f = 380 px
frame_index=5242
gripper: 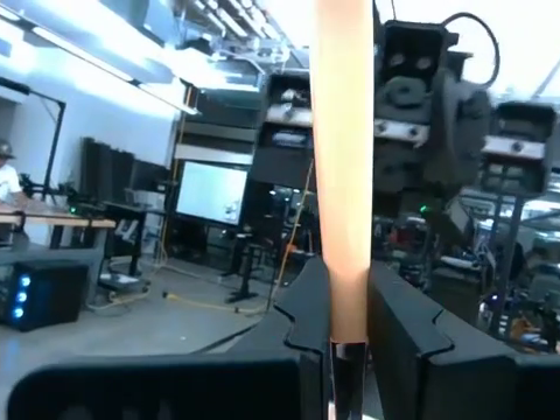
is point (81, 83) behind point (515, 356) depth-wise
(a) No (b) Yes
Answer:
b
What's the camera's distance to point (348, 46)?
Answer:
0.3 feet
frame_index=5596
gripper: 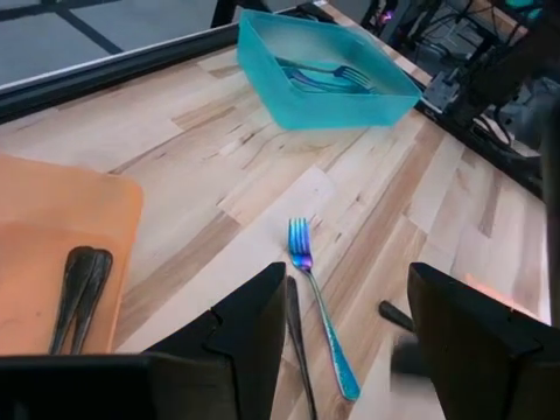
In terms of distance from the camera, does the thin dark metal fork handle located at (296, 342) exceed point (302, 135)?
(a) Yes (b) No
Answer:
b
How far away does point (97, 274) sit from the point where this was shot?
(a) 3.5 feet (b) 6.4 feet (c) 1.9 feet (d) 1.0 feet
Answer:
d
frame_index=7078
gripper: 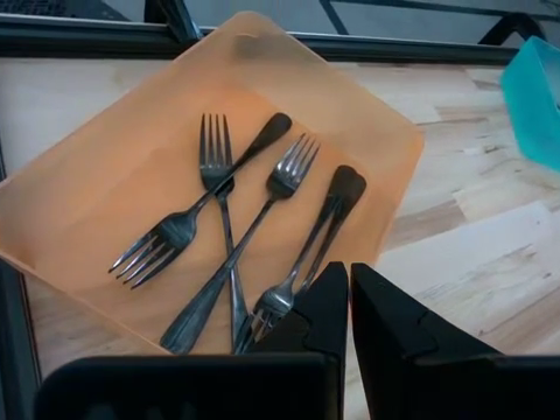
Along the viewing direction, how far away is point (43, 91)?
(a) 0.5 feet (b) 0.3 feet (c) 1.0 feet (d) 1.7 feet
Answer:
c
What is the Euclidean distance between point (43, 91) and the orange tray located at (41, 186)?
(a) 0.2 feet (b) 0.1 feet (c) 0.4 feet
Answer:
c
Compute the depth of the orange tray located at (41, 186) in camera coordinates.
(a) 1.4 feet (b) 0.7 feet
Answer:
b
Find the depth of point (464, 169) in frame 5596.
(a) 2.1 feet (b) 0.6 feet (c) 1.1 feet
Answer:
a
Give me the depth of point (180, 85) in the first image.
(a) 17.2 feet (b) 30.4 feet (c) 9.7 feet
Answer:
a
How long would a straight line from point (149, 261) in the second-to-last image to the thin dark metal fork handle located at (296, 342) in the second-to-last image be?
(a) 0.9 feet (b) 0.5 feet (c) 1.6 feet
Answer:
b
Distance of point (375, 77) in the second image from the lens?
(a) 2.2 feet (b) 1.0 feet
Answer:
a
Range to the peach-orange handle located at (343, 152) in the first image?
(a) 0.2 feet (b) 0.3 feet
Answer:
b
